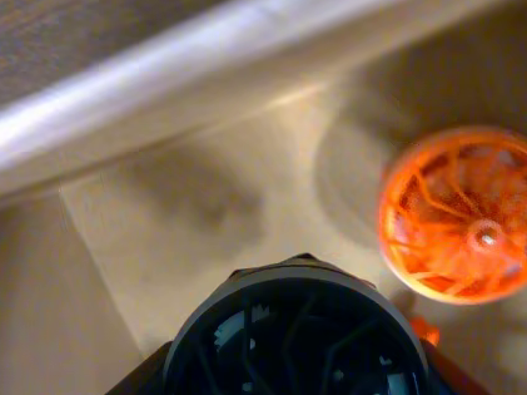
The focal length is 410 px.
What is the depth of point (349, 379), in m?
0.079
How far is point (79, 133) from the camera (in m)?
0.149
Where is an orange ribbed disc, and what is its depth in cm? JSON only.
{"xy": [472, 202], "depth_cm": 11.0}
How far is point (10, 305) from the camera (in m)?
0.176
